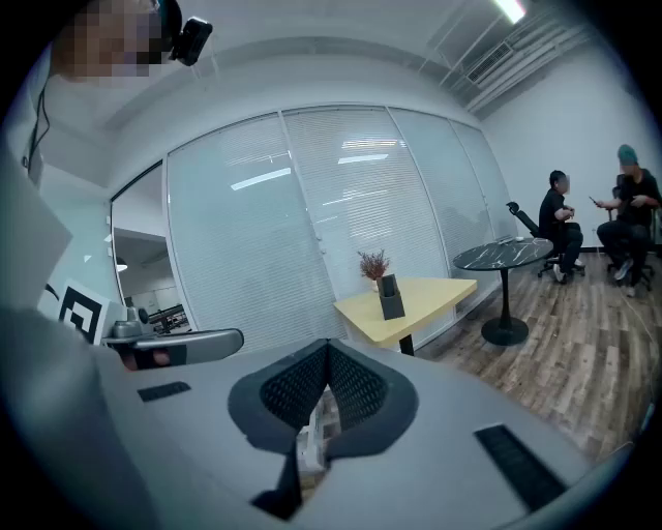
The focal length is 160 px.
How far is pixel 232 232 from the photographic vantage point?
3.274 ft

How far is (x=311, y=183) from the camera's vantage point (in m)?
1.099

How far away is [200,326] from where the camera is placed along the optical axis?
93.0 cm

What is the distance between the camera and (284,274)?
105.8cm

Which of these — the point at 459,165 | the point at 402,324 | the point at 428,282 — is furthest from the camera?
the point at 459,165

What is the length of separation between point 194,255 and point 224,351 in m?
1.216

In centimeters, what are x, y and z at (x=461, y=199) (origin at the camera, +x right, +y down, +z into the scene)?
(142.4, -69.8, 134.3)

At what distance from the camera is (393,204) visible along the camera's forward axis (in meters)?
1.200

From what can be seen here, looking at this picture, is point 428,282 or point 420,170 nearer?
point 428,282

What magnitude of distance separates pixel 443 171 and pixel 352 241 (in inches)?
52.42

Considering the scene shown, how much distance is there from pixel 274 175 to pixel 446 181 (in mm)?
1663

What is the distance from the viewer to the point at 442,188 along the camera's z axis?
1293 mm

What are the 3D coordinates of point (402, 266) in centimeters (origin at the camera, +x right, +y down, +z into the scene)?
(58.0, 2.7, 119.9)

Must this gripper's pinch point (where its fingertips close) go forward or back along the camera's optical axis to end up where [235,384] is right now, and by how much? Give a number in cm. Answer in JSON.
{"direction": "back", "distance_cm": 4.9}

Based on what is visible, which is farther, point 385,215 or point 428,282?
point 385,215

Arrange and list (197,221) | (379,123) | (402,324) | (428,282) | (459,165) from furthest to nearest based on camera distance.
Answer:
(459,165)
(379,123)
(197,221)
(428,282)
(402,324)

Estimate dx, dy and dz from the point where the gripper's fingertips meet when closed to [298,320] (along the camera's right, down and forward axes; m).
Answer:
(-0.227, 0.355, 0.958)

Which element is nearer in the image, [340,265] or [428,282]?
[428,282]

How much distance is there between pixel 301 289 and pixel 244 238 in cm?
54.1

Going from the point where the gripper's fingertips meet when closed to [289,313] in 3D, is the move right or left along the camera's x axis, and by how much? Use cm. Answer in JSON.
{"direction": "left", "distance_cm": 29.0}

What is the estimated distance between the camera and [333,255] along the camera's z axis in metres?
1.109

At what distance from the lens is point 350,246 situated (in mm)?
1130

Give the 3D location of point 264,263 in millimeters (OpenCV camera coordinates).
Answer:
(-464, 2, 1035)

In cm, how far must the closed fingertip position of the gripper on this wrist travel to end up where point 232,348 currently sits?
10.9

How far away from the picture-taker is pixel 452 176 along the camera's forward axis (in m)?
1.332

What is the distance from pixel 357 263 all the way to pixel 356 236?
0.656 feet

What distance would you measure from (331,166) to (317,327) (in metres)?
1.246
